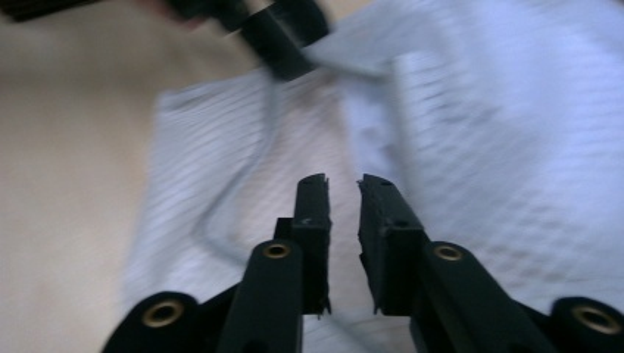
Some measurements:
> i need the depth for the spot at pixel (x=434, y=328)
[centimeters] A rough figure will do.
6 centimeters
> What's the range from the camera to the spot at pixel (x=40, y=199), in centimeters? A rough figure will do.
18 centimeters
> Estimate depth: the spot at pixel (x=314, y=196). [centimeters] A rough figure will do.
9 centimeters
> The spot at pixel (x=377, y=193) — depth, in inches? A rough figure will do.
4 inches
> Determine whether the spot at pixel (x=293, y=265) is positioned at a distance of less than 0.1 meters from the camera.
Yep
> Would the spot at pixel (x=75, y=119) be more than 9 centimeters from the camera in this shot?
Yep
